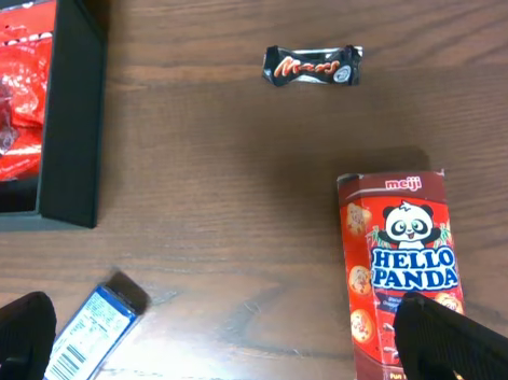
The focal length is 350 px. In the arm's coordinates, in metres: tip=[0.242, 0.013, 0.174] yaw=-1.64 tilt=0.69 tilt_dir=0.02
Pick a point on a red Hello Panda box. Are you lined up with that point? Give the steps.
Red Hello Panda box: at (401, 273)
Spot straight below the gripper: (241, 296)
Gap right in the picture ≈ 0.106 m
Gap up in the picture ≈ 0.016 m
Picture right, in the arm's axes = (cos(yaw), sin(yaw)) = (cos(-1.64), sin(-1.64)) = (-0.069, -0.998)
Picture up, in the arm's axes = (-sin(yaw), cos(yaw)) = (0.998, -0.069)
Move = gap right × picture right + gap up × picture up = 0.106 × (-0.069, -0.998) + 0.016 × (0.998, -0.069) = (0.009, -0.107) m
Target = tip + move = (0.242, 0.013) + (0.009, -0.107) = (0.251, -0.094) m
Length of the move = √(0.009² + (-0.107)²) = 0.107 m
Lined up (within 0.02 m)? 0.107 ≥ 0.02, so no
